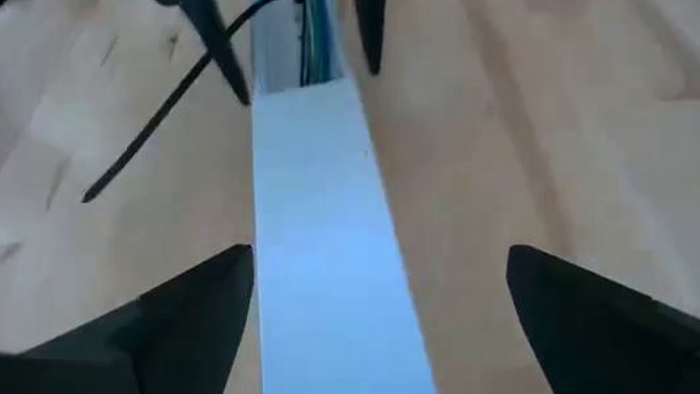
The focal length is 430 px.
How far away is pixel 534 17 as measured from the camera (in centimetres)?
30.2

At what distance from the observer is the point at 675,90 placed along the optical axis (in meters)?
0.25

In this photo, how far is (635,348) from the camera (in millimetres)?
66

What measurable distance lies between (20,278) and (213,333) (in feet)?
0.63

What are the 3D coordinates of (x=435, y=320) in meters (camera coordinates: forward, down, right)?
(0.181, 0.052, 0.036)

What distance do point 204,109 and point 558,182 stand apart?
215 mm

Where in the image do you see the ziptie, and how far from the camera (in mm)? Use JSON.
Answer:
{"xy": [165, 113], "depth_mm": 274}

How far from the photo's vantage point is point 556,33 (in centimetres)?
29.0

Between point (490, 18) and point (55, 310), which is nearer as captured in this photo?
point (55, 310)

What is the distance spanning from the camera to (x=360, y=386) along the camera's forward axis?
4.83 inches

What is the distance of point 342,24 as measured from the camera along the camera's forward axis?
316mm

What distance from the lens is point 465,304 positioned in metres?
0.18

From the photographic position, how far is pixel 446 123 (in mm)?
248

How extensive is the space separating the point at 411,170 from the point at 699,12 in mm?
242

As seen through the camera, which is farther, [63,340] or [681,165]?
[681,165]

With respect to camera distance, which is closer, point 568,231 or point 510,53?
point 568,231

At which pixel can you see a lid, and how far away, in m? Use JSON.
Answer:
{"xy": [322, 225], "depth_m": 0.152}

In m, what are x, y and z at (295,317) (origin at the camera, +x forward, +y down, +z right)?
(0.135, 0.038, -0.017)

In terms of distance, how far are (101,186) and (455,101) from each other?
0.21 m
